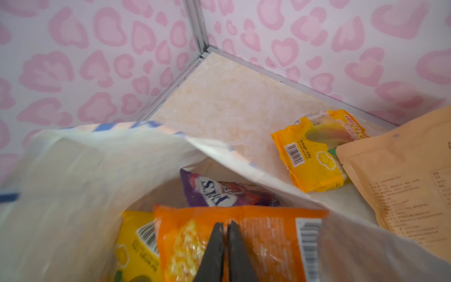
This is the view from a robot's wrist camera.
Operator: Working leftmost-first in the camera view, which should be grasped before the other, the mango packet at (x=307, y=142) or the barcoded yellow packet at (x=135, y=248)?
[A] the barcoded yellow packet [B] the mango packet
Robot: A
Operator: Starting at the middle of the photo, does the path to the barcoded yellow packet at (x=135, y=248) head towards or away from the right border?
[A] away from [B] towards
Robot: A
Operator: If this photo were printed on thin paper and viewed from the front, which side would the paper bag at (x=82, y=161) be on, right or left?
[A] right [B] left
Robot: B
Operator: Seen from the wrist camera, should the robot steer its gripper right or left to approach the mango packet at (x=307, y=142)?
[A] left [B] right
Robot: B
